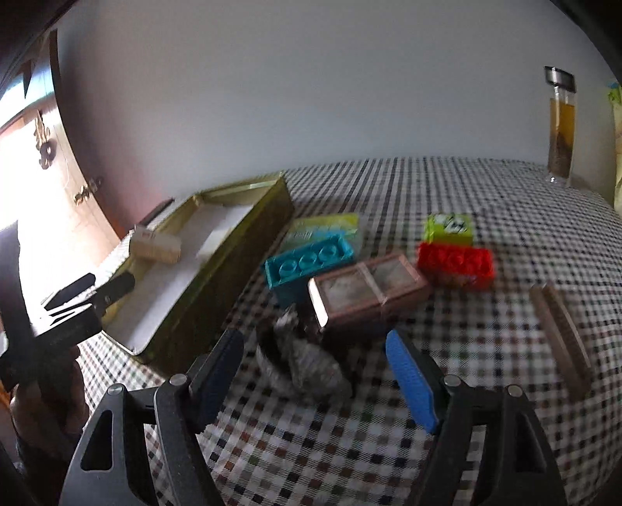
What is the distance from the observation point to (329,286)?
0.15 m

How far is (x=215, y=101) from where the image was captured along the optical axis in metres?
0.41

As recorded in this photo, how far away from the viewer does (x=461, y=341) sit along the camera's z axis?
13.4cm

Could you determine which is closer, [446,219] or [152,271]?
[446,219]

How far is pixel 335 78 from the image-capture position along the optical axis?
33.1 centimetres

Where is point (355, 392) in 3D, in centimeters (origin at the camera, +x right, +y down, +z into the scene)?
(2.6, 7.7, 13.2)

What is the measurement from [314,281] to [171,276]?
0.22 meters

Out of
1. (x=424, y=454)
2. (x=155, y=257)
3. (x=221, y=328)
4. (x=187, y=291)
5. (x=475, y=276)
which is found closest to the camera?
(x=424, y=454)

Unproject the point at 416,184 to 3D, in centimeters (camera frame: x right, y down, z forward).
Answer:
(14.6, -11.9, 30.5)

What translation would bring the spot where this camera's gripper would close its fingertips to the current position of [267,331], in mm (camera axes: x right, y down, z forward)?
(-30, 3, 13)

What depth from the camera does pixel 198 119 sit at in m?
0.45

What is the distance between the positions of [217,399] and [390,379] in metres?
0.10

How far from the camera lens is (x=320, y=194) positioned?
0.35 m

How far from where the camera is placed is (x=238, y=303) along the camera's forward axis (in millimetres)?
218

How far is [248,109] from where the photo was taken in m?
0.41

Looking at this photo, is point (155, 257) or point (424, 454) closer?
point (424, 454)

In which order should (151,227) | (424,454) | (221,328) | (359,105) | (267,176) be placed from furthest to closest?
1. (151,227)
2. (359,105)
3. (267,176)
4. (221,328)
5. (424,454)

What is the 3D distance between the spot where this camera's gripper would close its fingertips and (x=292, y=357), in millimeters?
19

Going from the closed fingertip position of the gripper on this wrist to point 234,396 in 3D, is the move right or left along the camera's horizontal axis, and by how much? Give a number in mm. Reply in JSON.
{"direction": "left", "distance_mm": 58}

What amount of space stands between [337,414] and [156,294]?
256 mm

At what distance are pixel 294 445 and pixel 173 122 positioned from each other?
2.318ft

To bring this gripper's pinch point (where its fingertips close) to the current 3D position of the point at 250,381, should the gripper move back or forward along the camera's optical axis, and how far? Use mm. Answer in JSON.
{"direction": "forward", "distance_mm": 25}

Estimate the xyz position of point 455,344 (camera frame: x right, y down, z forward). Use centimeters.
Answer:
(9.5, 5.1, 13.4)

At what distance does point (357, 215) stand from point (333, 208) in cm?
8.0

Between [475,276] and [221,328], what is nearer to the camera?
[475,276]

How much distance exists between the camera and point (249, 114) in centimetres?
42.2
